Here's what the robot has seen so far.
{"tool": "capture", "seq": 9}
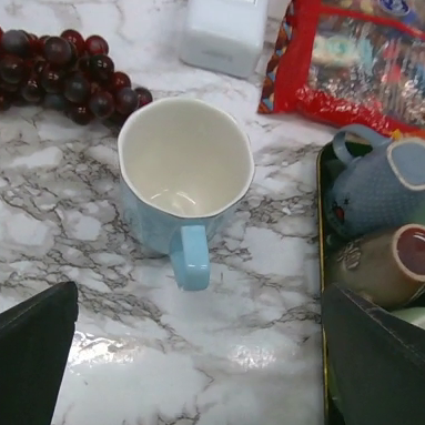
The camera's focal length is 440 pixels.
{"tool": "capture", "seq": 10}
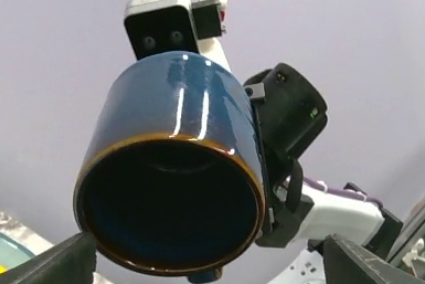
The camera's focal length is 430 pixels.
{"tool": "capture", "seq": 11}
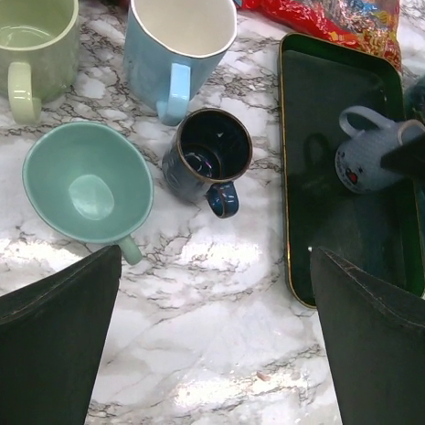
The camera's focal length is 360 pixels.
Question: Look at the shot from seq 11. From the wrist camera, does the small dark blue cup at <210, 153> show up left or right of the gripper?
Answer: left

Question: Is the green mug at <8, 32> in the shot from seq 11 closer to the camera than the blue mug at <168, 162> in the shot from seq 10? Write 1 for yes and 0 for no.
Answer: 0

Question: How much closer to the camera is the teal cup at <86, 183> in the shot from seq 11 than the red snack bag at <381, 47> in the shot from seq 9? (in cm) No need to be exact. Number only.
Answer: 10

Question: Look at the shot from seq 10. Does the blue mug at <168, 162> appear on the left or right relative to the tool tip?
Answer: left

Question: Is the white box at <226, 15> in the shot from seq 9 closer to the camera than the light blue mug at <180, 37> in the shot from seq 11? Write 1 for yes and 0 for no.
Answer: 0

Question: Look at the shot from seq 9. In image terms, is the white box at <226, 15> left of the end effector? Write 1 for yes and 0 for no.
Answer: 0

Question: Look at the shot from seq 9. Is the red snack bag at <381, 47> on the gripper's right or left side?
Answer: right

